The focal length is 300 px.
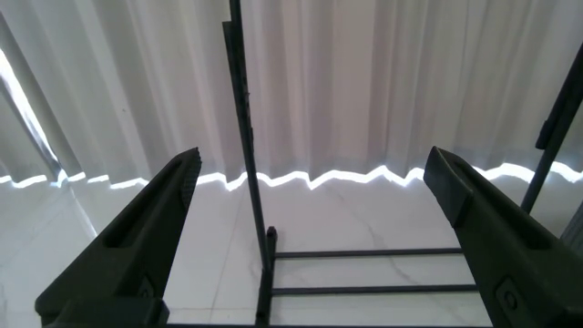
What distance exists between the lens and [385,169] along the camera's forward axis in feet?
4.708

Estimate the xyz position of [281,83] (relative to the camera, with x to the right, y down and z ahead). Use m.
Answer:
(-0.025, -0.354, 1.268)

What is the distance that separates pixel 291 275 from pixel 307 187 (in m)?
0.476

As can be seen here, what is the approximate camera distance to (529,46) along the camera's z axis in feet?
3.796

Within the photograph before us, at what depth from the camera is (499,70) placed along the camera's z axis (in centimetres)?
119.8

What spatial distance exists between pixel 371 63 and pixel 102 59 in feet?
3.634

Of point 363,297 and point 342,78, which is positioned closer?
point 363,297

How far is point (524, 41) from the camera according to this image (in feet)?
3.757

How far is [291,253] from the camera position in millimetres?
1011

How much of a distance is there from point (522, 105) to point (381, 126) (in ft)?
2.058

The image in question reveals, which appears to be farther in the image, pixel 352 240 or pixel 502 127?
pixel 502 127

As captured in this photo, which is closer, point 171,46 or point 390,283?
point 390,283

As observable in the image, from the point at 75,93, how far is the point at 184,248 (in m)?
0.871

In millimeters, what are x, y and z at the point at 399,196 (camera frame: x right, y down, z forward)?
(481, 129, 1260)

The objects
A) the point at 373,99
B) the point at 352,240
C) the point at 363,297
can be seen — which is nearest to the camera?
the point at 363,297

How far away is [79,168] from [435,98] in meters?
1.731

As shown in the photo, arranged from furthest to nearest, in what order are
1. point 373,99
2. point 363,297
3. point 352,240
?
point 373,99, point 352,240, point 363,297

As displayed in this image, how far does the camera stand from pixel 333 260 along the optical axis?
3.242ft

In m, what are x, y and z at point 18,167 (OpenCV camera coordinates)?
(-1.347, 0.004, 1.487)

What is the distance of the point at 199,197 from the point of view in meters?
1.302

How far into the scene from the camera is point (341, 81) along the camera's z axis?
4.082ft

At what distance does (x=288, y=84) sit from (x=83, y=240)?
100.7 centimetres

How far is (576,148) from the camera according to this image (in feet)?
4.620
